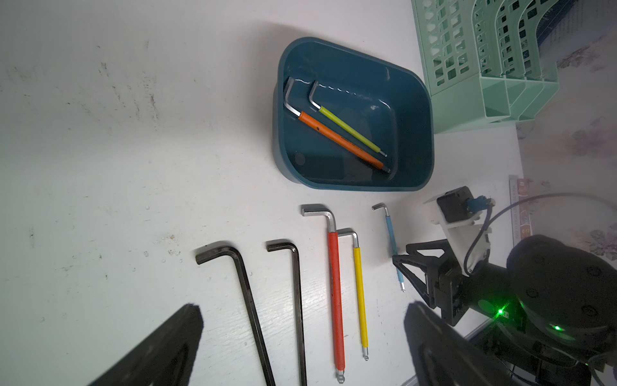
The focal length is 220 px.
Must the jaws be moved left so they line up with the blue key at (391, 234)? Format: JSON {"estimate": false}
In the image from the wrist camera, what shift lines the gripper up on the orange key at (337, 137)? [mm] Format: JSON Positive means left and down. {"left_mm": -48, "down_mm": -9}
Tell me how much farther the gripper must advance to line up with the orange key at (337, 137). [mm] Format: JSON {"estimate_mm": 256}
